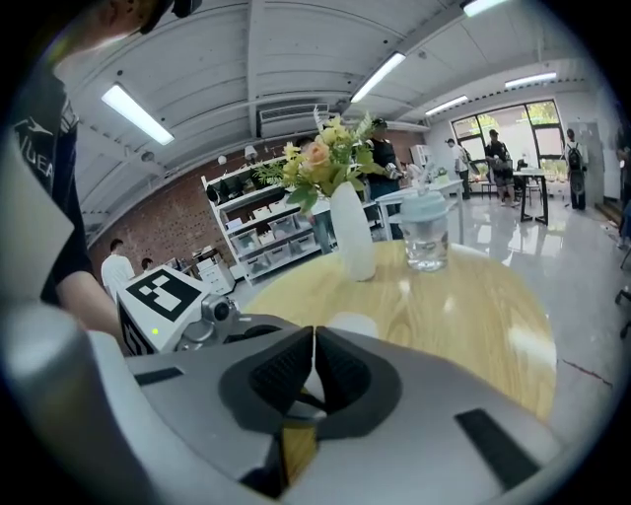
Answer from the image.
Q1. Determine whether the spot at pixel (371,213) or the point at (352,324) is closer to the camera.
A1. The point at (352,324)

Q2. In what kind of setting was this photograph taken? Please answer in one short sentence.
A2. The photograph was taken in a large indoor room with a glossy floor, a brick wall and bright ceiling lights.

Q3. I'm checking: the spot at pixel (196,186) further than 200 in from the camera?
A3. No

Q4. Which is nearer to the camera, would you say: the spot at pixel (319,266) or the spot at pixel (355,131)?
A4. The spot at pixel (355,131)

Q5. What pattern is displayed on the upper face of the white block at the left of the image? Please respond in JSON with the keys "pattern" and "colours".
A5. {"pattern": "square fiducial marker", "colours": ["black", "white"]}

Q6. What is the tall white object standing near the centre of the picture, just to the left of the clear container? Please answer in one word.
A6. Vase

